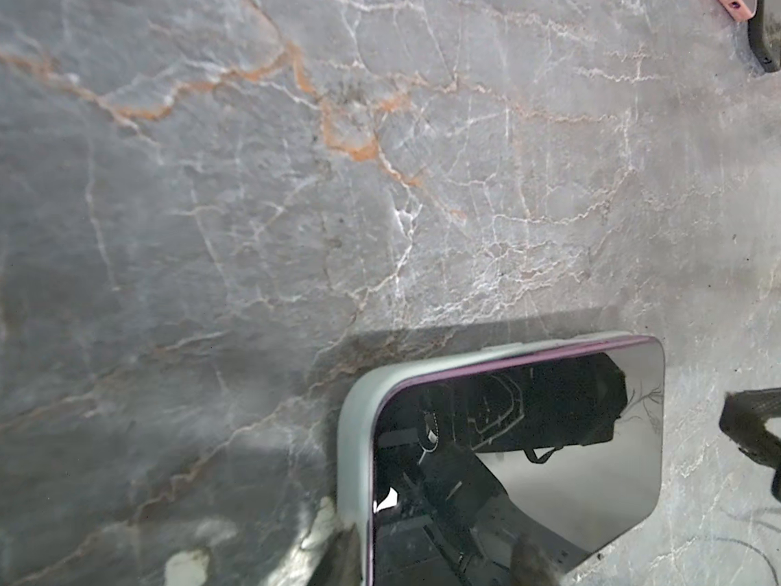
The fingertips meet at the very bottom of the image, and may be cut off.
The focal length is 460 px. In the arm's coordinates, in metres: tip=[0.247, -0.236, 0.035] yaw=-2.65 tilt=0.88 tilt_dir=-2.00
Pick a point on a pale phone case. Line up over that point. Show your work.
Pale phone case: pixel (351, 455)
Where the gripper would land: (382, 528)
Error right in the picture ≈ -0.006 m
Error up in the picture ≈ 0.016 m
Picture right, in the arm's axes = (cos(yaw), sin(yaw)) = (cos(-2.65), sin(-2.65)) = (-0.882, -0.472)
Picture up, in the arm's axes = (-sin(yaw), cos(yaw)) = (0.472, -0.882)
Move = error right * picture right + error up * picture up = -0.006 * (-0.882, -0.472) + 0.016 * (0.472, -0.882) = (0.013, -0.011) m
Target = tip + move = (0.247, -0.236) + (0.013, -0.011) = (0.260, -0.247) m
Length of the move = sqrt(0.013^2 + (-0.011)^2) = 0.017 m
Lined up before the move (within 0.02 m)? 0.017 < 0.02, so yes
